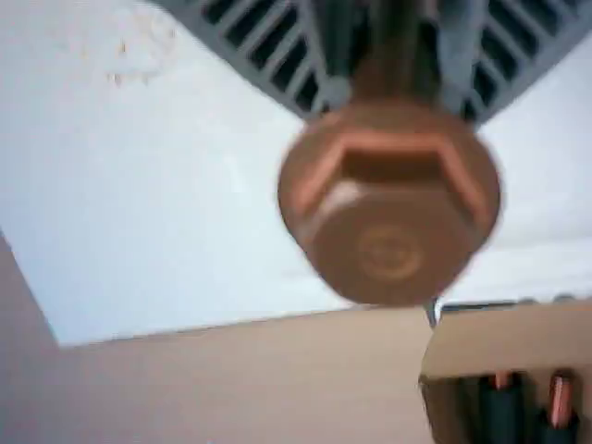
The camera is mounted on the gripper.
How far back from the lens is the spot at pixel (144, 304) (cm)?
Approx. 28.2 cm
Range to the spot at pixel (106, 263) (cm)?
Approx. 28.2 cm
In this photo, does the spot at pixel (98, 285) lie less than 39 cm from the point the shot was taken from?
Yes
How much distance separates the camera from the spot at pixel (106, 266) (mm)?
Approx. 281 mm
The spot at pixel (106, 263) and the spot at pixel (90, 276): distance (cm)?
Approx. 1.3 cm
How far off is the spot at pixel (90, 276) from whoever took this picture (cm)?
Approx. 27.8 cm
